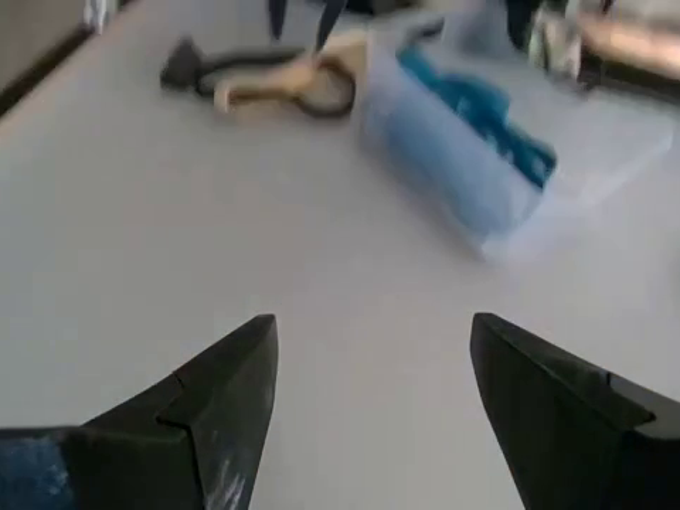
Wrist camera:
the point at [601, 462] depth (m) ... 0.063
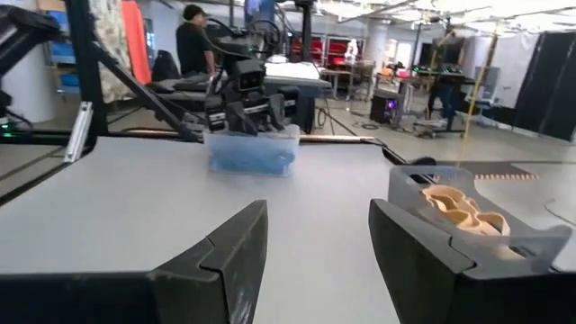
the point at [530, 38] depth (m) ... 4.291
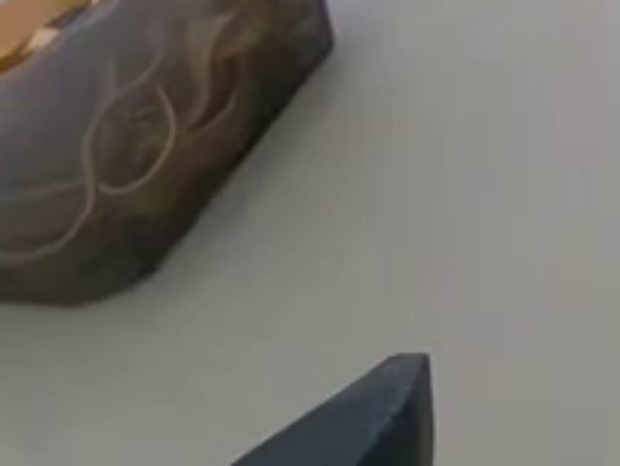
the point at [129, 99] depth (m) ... 0.327
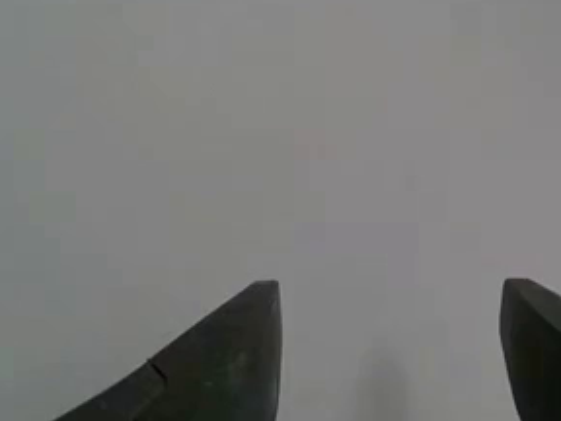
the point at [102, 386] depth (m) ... 0.154
